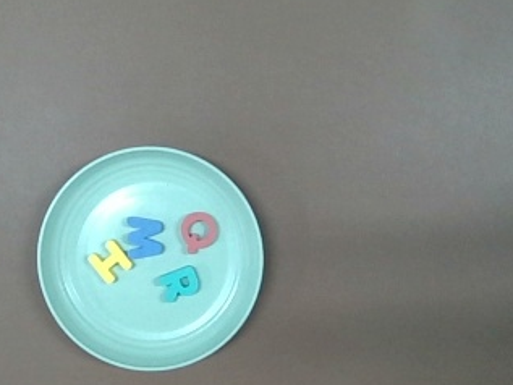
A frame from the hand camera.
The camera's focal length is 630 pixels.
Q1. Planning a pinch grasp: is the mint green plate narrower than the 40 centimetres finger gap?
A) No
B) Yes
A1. B

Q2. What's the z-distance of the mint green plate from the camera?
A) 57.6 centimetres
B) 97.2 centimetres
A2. A

